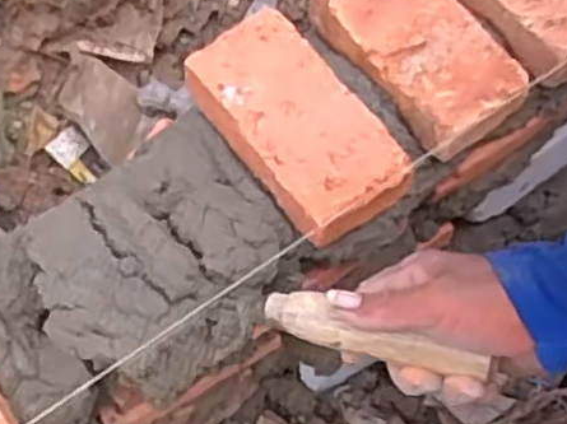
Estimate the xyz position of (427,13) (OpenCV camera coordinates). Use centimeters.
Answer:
(10.2, -14.1, 63.2)

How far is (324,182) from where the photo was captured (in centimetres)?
57.4

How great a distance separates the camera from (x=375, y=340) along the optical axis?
0.502 meters

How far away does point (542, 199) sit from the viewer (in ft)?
2.663

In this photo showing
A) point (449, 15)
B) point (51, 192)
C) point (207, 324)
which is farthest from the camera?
point (51, 192)

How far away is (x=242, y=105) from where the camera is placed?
23.45 inches

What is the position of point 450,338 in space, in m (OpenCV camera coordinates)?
(0.092, 0.070, 0.485)

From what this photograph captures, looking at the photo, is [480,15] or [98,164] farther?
[98,164]

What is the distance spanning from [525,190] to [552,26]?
0.209m

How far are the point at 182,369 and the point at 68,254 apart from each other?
106 mm

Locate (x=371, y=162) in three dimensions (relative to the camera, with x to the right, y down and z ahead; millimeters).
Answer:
(58, -32, 581)

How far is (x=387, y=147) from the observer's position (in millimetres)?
587

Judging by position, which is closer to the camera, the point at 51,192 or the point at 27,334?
the point at 27,334

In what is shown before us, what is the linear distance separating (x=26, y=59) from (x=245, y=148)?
13.85 inches

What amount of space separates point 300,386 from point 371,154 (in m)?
0.283

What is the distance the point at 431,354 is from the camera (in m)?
0.496

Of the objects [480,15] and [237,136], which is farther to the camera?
[480,15]

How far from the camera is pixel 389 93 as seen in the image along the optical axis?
62.0cm

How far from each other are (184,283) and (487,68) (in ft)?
0.843

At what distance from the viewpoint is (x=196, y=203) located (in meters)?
0.576

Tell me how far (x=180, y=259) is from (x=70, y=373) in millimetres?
113

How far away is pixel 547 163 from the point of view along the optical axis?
79.0 cm

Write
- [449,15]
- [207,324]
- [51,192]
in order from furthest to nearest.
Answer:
[51,192]
[449,15]
[207,324]
